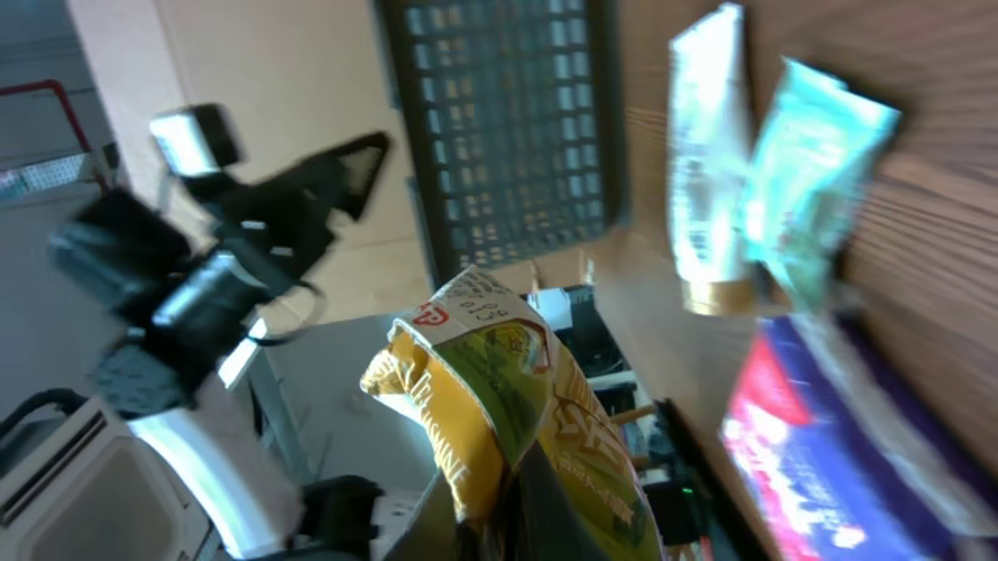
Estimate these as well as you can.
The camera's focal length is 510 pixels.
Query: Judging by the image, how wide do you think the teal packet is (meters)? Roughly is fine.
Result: 0.06 m
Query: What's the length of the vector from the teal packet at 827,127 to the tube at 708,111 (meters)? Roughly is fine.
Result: 0.11 m
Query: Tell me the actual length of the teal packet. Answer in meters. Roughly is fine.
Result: 0.10 m
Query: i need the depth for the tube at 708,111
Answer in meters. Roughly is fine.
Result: 0.35 m
